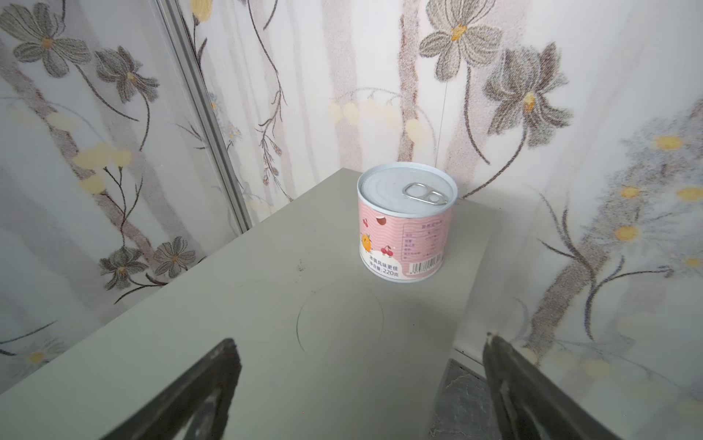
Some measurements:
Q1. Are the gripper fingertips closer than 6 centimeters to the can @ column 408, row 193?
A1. no

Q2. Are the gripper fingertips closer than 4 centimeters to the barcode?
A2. no

